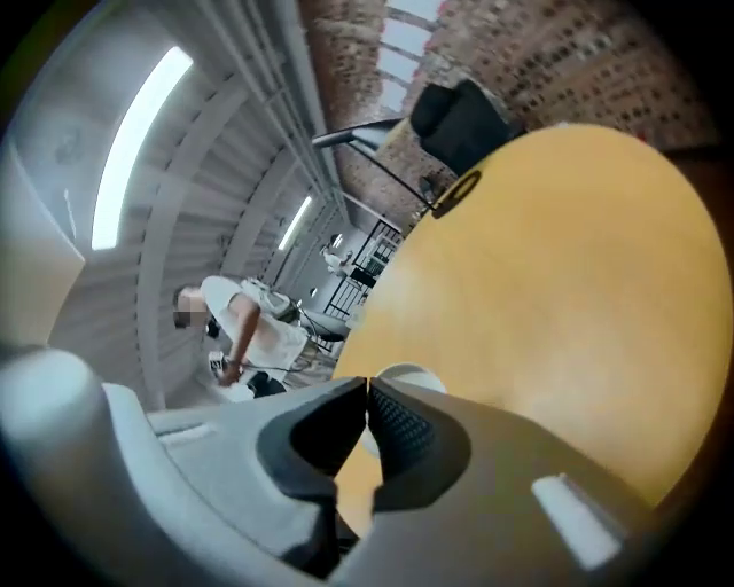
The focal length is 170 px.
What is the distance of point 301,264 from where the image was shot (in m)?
4.801

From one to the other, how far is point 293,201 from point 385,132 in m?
4.060

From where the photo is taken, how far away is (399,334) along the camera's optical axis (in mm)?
369

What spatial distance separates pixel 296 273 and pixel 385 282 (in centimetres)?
463.8

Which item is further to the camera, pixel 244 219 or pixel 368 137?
pixel 244 219

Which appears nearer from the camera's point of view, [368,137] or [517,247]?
[517,247]

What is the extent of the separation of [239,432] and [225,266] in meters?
3.645

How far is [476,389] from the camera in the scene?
14.1 cm

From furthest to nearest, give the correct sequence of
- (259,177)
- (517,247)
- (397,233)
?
(397,233), (259,177), (517,247)

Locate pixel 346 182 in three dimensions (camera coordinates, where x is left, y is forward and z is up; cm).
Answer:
(53.9, 381.5, 270.5)

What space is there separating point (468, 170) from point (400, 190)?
2.259 m

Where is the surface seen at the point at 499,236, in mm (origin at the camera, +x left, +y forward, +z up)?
(-203, 223, 86)

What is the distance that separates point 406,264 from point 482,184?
36.6 cm

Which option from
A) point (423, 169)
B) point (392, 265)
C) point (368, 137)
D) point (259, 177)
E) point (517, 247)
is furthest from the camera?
point (259, 177)

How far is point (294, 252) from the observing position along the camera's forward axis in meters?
4.679

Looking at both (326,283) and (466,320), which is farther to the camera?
(326,283)

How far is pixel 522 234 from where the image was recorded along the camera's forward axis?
0.586ft

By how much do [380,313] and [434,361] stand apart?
38.1 centimetres

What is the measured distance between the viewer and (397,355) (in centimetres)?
32.6

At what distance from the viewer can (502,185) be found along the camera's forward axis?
270 millimetres

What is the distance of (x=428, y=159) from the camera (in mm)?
1661

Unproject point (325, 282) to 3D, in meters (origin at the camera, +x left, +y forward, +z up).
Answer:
(1.321, 5.108, 0.293)

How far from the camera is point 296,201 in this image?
371.6cm
